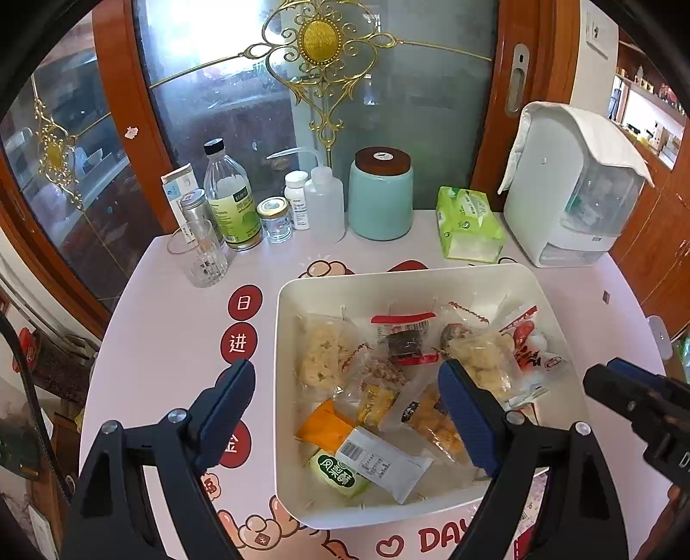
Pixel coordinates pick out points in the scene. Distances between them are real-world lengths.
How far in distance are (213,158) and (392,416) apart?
1.340 feet

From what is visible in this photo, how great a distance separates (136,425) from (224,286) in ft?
0.88

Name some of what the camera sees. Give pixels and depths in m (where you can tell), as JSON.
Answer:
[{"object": "squeeze bottle", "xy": [323, 202], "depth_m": 0.388}, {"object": "green-labelled bottle", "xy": [230, 202], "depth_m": 0.363}, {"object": "white bin", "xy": [284, 344], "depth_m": 0.258}, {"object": "pink desk", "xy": [172, 327], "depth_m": 0.356}, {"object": "small jar", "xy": [274, 217], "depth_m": 0.414}, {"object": "drinking glass", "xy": [198, 253]}]

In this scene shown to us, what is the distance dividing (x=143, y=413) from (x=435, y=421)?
1.249 ft

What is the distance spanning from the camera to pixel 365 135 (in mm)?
413

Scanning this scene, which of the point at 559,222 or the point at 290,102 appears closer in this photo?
the point at 559,222

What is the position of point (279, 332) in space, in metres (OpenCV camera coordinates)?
(-0.062, 0.040, 0.252)

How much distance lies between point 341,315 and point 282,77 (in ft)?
1.25

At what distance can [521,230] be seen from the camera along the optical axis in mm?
403

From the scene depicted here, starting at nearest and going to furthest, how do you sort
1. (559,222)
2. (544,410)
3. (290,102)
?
(544,410) < (559,222) < (290,102)

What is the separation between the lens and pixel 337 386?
270mm

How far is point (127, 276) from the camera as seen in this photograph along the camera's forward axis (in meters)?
0.69

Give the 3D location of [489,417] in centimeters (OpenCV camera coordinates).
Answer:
(4.8, 4.1, 7.0)

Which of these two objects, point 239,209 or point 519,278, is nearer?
point 519,278

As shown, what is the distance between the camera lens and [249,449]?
0.25m

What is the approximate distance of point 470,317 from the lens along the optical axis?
33.6 centimetres

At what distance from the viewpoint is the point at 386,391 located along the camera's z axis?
0.26m

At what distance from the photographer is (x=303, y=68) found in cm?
29.9
